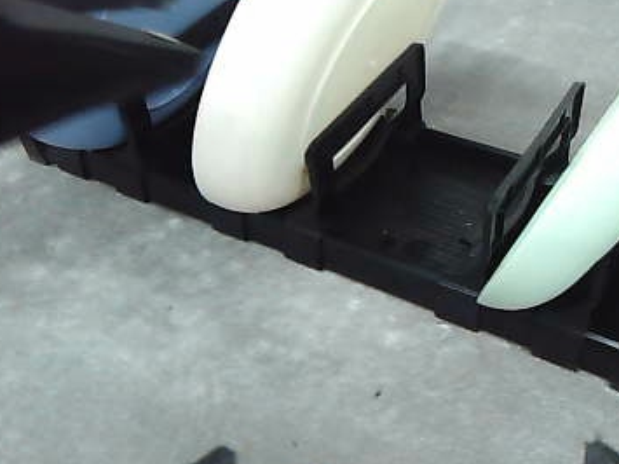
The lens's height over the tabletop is 0.297 m.
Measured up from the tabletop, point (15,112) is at 0.161 m.
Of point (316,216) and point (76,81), point (316,216) is lower.
